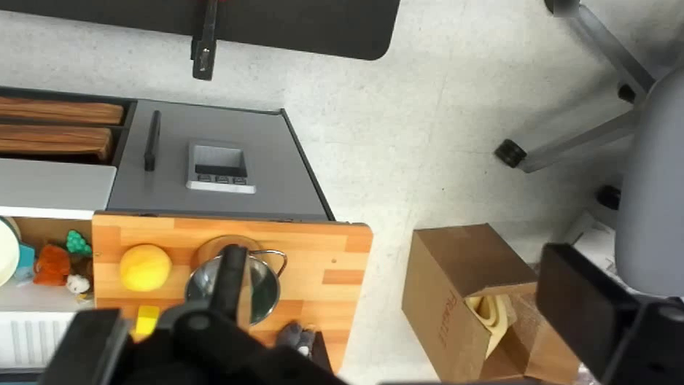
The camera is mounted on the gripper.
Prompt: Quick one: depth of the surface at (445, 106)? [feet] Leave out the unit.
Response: 4.5

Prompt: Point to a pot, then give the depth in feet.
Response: (265, 288), 2.4 feet

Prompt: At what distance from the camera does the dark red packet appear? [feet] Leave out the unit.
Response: No dark red packet in this image.

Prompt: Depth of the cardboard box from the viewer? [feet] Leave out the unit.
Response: 4.1

